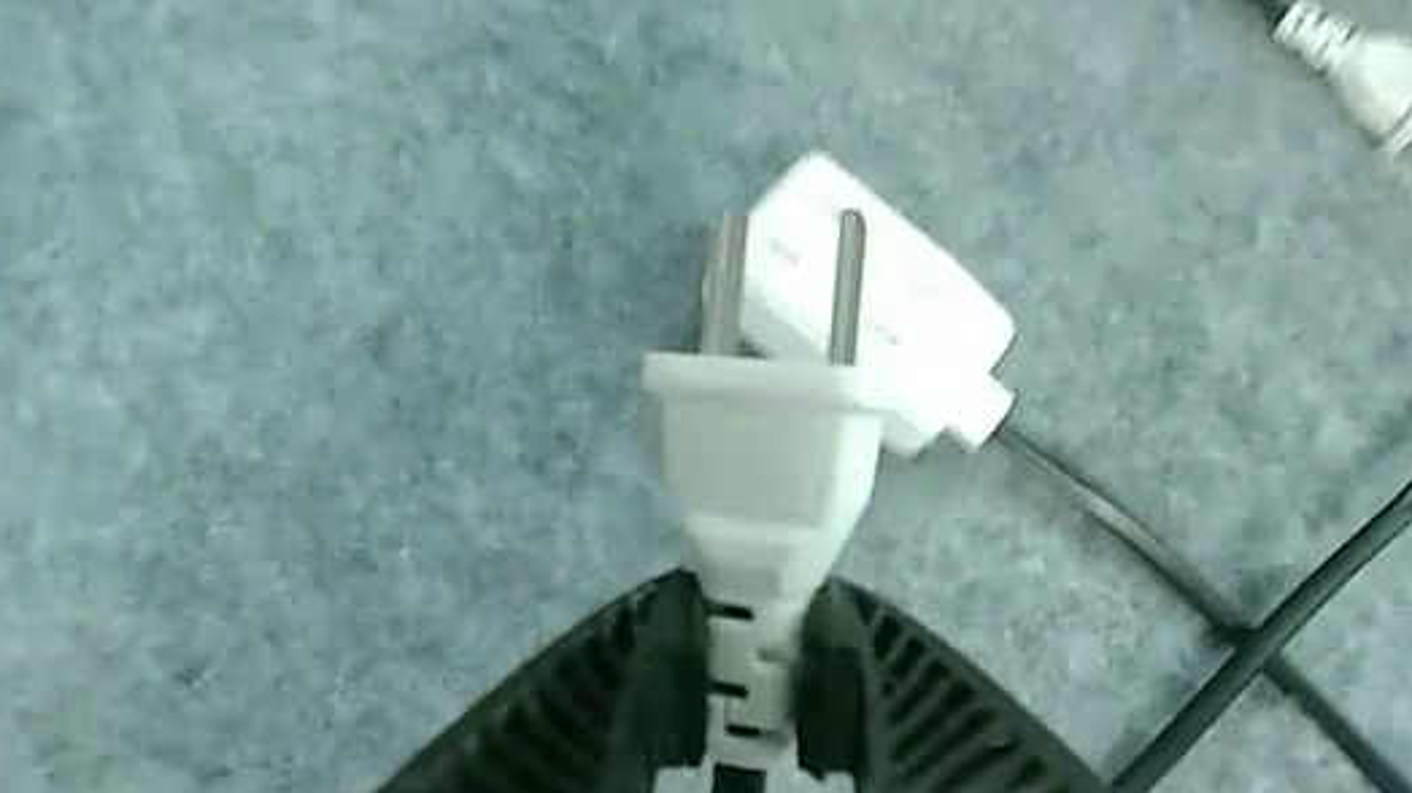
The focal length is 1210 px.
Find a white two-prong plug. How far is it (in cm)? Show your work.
Position in the image: (770, 441)
Endpoints: (678, 504), (875, 470)
Apparent size = √((875 - 678)² + (504 - 470)²) = 200 px
Actual size ≈ 1.9 cm
Distance = focal length · actual size / apparent size = 1210 · 1.9 / 200 = 11.5 cm
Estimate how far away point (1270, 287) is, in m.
0.246
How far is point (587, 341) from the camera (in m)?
0.211
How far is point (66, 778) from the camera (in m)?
0.170
